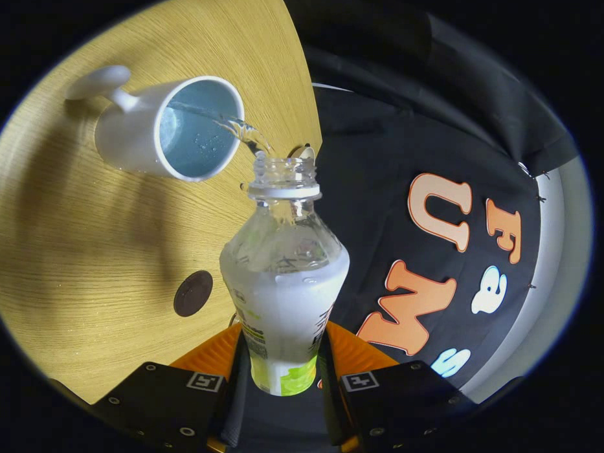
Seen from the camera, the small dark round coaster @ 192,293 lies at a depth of 33cm.
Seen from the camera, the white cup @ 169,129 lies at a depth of 15cm.
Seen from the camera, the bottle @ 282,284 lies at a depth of 7cm.
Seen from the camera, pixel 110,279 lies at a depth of 15cm.
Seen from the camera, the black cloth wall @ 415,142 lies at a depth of 77cm.
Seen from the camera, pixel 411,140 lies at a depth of 77cm.
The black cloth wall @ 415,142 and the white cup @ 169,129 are 93cm apart.
